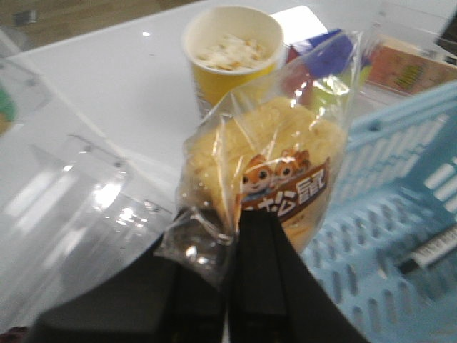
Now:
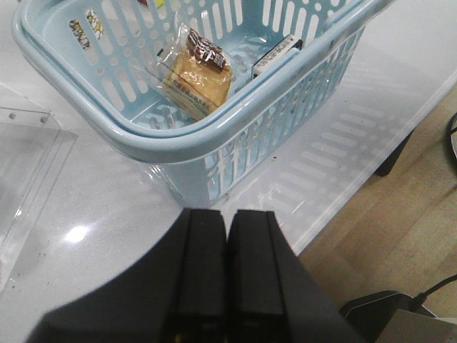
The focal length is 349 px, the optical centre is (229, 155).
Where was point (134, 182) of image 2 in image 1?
hidden
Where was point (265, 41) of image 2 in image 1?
[419, 198]
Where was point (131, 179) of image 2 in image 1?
hidden
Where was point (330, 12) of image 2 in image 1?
out of view
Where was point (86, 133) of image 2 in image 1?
hidden
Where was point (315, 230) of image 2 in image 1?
out of view
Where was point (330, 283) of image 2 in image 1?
out of view
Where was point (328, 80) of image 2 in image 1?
out of view
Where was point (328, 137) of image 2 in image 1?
out of view
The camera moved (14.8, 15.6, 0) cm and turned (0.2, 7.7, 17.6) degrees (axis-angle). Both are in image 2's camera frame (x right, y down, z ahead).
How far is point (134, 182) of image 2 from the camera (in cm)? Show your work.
Match in image 1: hidden, so can't triangulate
Estimated depth: about 41.8 cm
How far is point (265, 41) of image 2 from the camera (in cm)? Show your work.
Match in image 1: (419, 198)
Lens distortion: small
With the camera's turn undone = (419, 198) rotated by (-0.2, -7.7, -17.6) degrees = (367, 148)
Shift in y = 148 - 41 = 107 px
Pixels from centre = 148 - 155 = -7 px
Depth = (focal length * move down - pixels from centre * move ahead) / shift = (349 * 15.6 - (-7) * 0) / 107 = (5444.4 - 0) / 107 = 5444.4 / 107 = 50.9 cm
